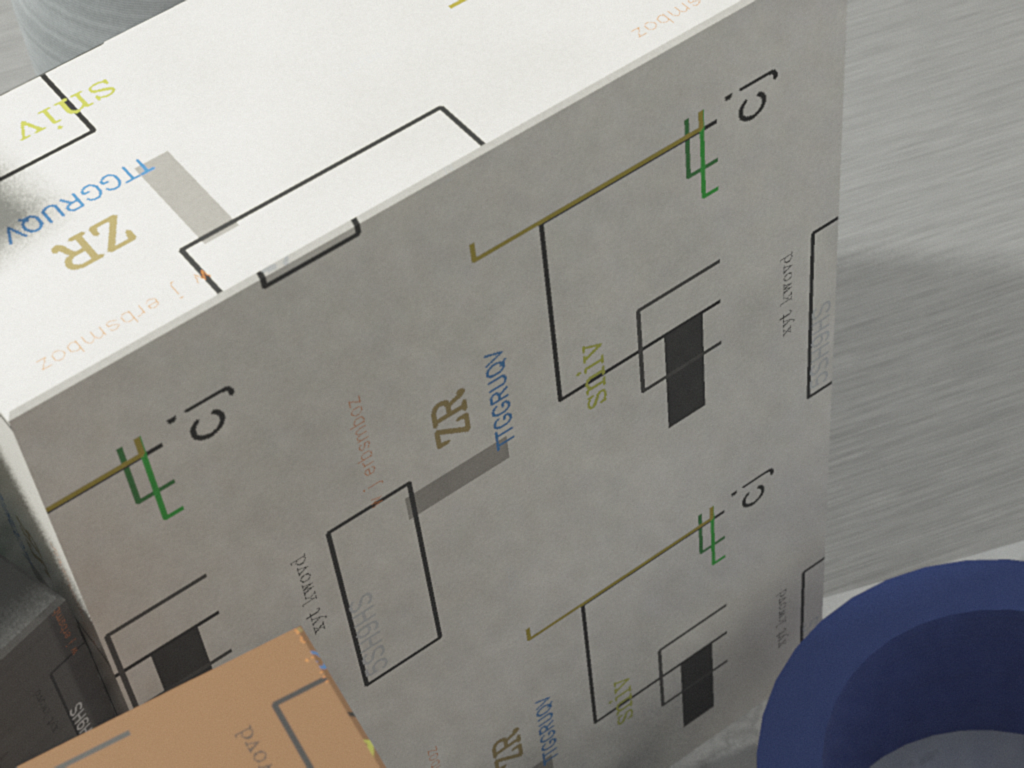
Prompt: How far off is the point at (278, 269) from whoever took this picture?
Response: 0.303 m

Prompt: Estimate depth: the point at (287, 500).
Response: 0.336 m

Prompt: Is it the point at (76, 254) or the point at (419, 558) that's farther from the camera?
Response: the point at (419, 558)

